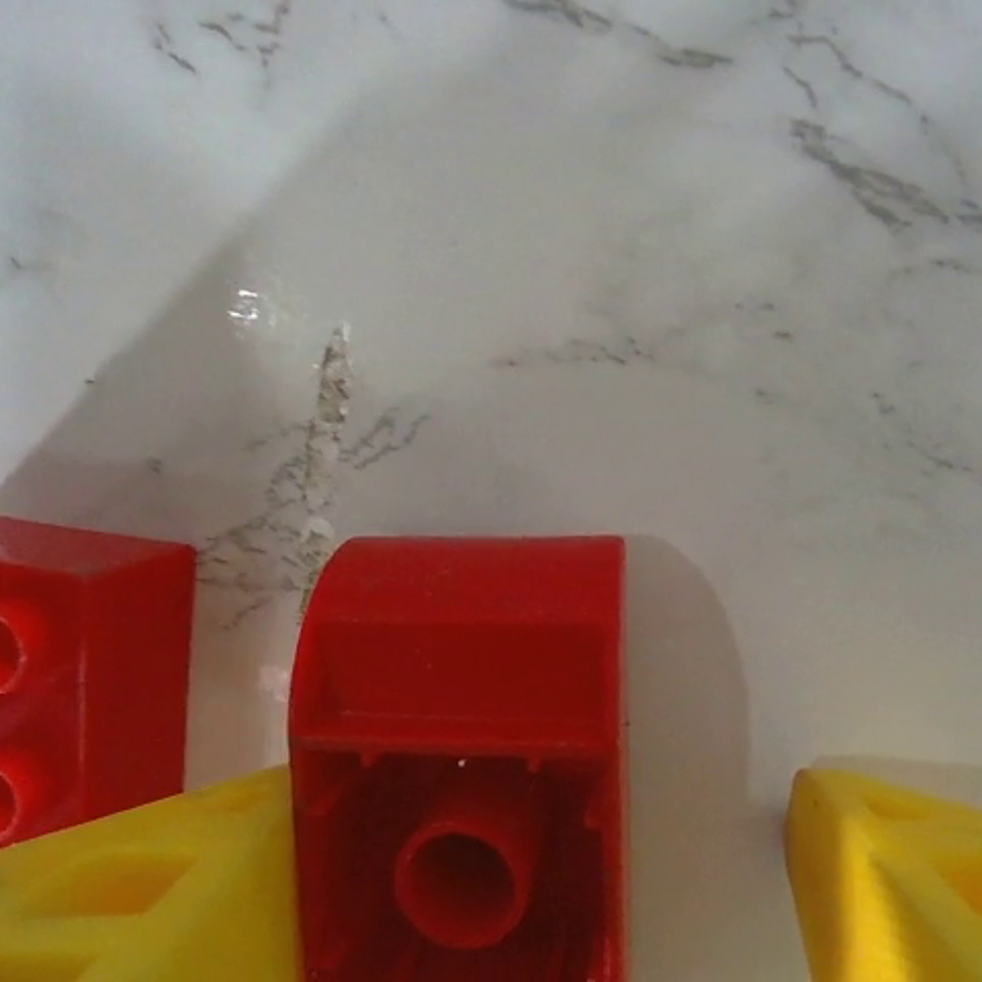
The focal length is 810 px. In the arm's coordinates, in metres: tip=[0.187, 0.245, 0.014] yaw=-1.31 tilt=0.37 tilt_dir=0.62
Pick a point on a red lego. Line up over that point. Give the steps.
Red lego: at (463, 678)
Going straight down, the gripper lands at: (567, 808)
Gap right in the picture: about -0.008 m
Gap up in the picture: about 0.020 m
Picture right, in the arm's axes = (cos(yaw), sin(yaw)) = (cos(-1.31), sin(-1.31)) = (0.258, -0.966)
Picture up, in the arm's axes = (-sin(yaw), cos(yaw)) = (0.966, 0.258)
Move = gap right * picture right + gap up * picture up = -0.008 * (0.258, -0.966) + 0.020 * (0.966, 0.258) = (0.017, 0.013) m
New position = tip + move = (0.187, 0.245) + (0.017, 0.013) = (0.204, 0.258) m
Distance to move = sqrt(0.017^2 + 0.013^2) = 0.021 m
Lined up before the move (within 0.02 m)? 0.021 >= 0.02, so no
